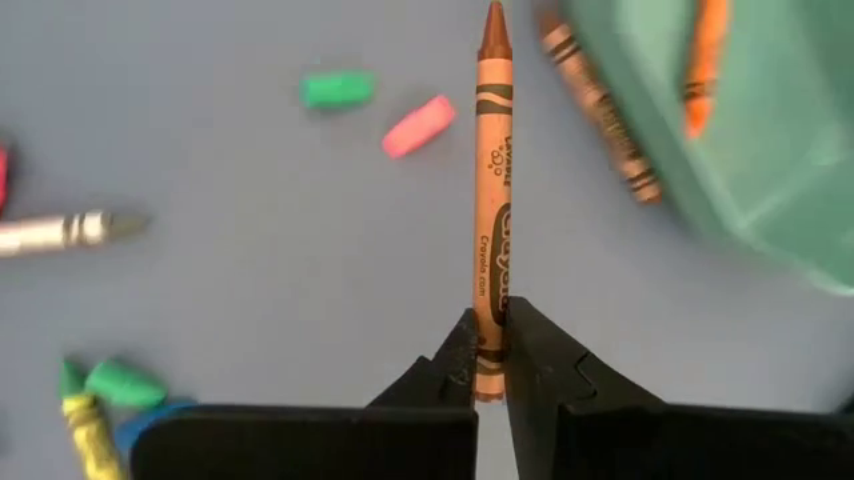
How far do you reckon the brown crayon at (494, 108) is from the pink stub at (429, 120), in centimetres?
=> approximately 6.7cm
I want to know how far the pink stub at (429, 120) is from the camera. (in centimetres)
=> approximately 15.7cm
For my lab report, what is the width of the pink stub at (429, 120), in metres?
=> approximately 0.012m
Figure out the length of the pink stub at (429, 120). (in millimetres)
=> approximately 29mm
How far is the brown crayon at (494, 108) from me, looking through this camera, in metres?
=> approximately 0.094m
